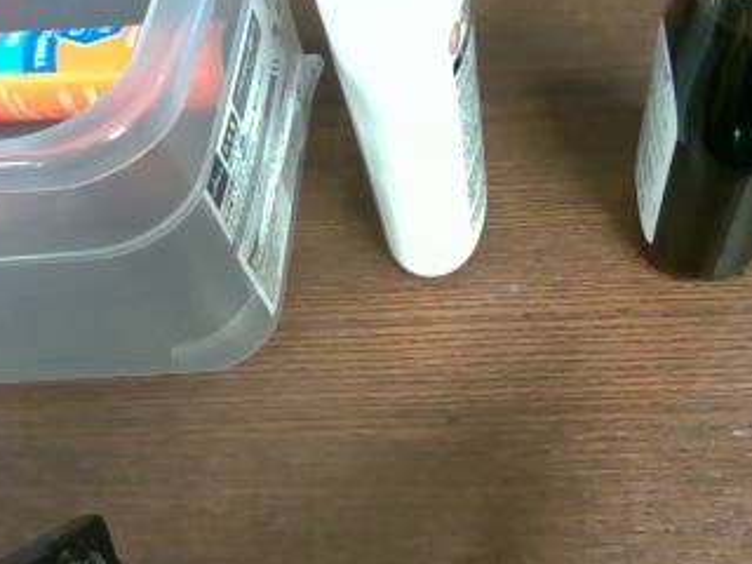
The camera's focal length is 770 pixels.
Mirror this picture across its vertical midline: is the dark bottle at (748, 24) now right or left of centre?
left
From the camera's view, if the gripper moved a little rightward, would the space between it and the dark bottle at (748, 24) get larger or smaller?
smaller
